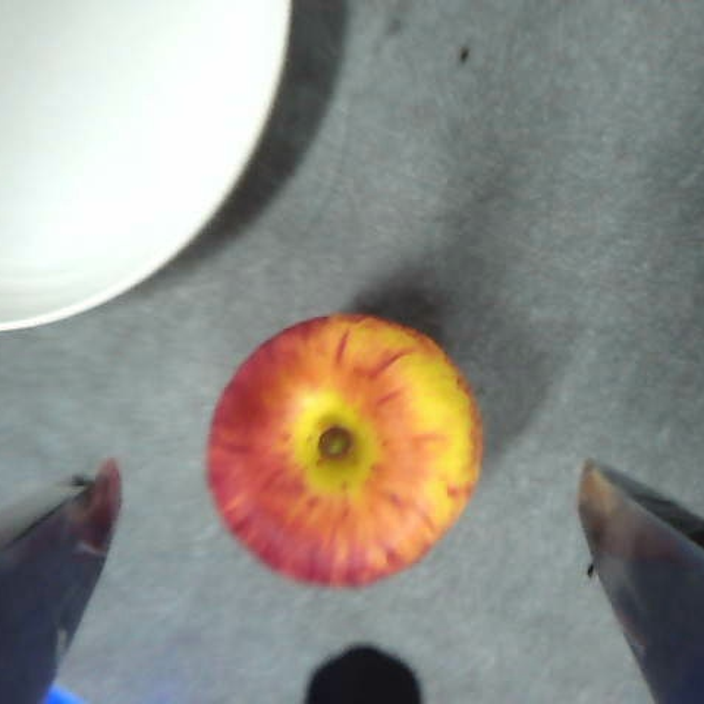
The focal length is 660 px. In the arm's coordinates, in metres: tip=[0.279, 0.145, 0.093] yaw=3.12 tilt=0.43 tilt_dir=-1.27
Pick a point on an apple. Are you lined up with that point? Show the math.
Apple: at (342, 448)
Spot straight below the gripper: (364, 464)
Offset right in the image ≈ -0.005 m
Offset up in the image ≈ 0.004 m
Image right, in the arm's axes = (cos(yaw), sin(yaw)) = (cos(3.12), sin(3.12)) = (-1.000, 0.022)
Image up, in the arm's axes = (-sin(yaw), cos(yaw)) = (-0.022, -1.000)
Move = offset right * image right + offset up * image up = -0.005 * (-1.000, 0.022) + 0.004 * (-0.022, -1.000) = (0.005, -0.004) m
Goal = tip + move = (0.279, 0.145) + (0.005, -0.004) = (0.284, 0.141) m
Length of the move = sqrt(0.005^2 + (-0.004)^2) = 0.006 m
Lined up (within 0.02 m)? 0.006 < 0.02, so yes
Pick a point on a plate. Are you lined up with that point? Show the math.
Plate: at (62, 148)
Spot straight below the gripper: (364, 464)
Offset right in the image ≈ -0.113 m
Offset up in the image ≈ 0.098 m
Image right, in the arm's axes = (cos(yaw), sin(yaw)) = (cos(3.12), sin(3.12)) = (-1.000, 0.022)
Image up, in the arm's axes = (-sin(yaw), cos(yaw)) = (-0.022, -1.000)
Move = offset right * image right + offset up * image up = -0.113 * (-1.000, 0.022) + 0.098 * (-0.022, -1.000) = (0.111, -0.100) m
Goal = tip + move = (0.279, 0.145) + (0.111, -0.100) = (0.390, 0.045) m
Length of the move = sqrt(0.111^2 + (-0.100)^2) = 0.149 m
Lined up (within 0.02 m)? 0.149 >= 0.02, so no
